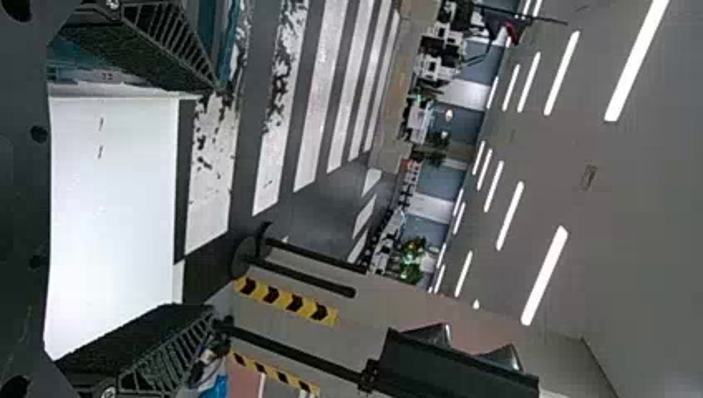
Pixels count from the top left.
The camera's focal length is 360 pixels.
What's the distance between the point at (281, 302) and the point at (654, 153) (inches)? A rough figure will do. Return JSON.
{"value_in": 117}
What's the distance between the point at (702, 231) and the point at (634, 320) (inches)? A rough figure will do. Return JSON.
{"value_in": 28}
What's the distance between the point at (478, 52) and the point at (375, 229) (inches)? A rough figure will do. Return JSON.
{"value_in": 308}
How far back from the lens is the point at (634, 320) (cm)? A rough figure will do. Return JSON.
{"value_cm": 236}
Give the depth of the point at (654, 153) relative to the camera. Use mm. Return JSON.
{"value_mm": 2675}
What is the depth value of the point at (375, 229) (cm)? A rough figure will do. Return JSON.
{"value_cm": 1042}
